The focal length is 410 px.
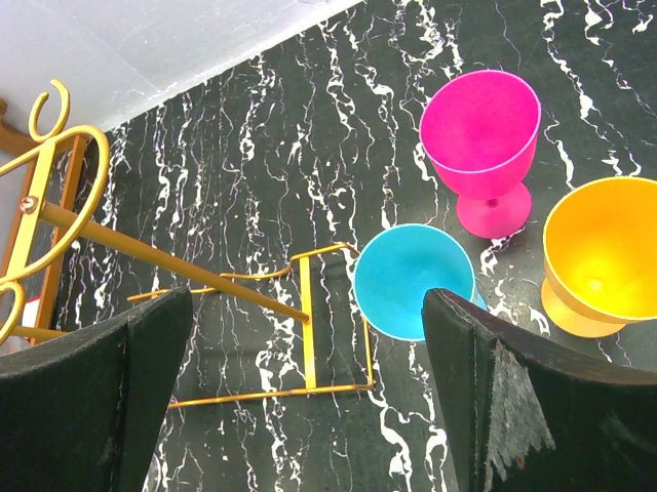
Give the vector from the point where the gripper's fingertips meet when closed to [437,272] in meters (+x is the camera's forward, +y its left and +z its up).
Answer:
(0.191, -0.099, -0.002)

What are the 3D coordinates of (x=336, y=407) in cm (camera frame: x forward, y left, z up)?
(44.0, -0.8, -17.3)

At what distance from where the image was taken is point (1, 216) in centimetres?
79.5

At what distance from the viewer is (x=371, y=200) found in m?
0.50

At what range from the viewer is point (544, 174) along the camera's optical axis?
0.42 m

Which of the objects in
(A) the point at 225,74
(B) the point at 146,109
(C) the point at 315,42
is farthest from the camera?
(B) the point at 146,109

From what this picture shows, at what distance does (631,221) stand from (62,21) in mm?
775

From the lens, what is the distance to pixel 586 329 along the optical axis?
0.35 metres

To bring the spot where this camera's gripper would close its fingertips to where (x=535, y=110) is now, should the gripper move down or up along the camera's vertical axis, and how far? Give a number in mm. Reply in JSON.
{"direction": "up", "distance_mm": 113}

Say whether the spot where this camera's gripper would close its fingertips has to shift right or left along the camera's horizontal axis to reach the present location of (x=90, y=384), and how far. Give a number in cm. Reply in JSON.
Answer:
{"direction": "left", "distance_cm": 4.1}

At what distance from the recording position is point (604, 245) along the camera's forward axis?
11.54 inches

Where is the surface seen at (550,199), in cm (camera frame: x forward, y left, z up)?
(40.7, -22.5, 5.1)

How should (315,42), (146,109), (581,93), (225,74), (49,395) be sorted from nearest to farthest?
(49,395), (581,93), (315,42), (225,74), (146,109)

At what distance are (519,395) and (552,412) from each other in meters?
0.01

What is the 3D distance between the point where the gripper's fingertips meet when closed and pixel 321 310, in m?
0.34

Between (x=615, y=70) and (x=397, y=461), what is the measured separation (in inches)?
18.10

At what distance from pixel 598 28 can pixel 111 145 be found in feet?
2.61

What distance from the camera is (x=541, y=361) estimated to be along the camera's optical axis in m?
0.08

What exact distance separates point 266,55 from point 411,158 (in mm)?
336

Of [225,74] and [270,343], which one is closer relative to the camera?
[270,343]

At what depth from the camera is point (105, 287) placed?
66.4cm

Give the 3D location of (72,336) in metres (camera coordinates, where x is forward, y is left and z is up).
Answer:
(0.094, 0.060, -0.020)

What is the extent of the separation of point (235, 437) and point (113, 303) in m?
0.32

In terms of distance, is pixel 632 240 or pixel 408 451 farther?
pixel 408 451

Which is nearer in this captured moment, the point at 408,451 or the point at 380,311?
the point at 380,311

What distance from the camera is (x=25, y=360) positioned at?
0.08m

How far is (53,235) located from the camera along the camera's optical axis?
767mm
